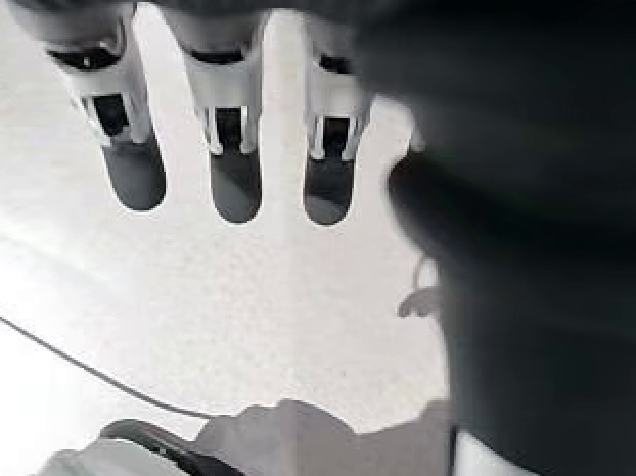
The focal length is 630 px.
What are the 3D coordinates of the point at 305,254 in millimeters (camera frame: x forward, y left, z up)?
(677, 14, -18)

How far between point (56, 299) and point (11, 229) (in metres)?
0.078

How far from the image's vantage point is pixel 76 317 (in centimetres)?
59.8

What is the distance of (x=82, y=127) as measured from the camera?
0.650 m

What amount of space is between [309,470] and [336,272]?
21.3 centimetres

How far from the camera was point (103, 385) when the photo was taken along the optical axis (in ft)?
1.917

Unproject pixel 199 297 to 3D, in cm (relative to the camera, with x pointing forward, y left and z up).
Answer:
(63.6, 12.3, -6.0)

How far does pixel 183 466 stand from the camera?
54.6 cm

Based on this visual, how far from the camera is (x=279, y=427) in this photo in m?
0.617

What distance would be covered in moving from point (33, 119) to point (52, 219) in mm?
99

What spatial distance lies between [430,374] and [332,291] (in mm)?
141

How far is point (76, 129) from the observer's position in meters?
0.648

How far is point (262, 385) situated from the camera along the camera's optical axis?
0.626 metres

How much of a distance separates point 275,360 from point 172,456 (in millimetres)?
148

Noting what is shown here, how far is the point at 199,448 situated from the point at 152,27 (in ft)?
1.431

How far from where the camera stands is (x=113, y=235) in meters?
0.631

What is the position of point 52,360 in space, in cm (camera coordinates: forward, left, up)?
(57.8, 25.8, -11.6)

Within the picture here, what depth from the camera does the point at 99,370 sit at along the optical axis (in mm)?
587
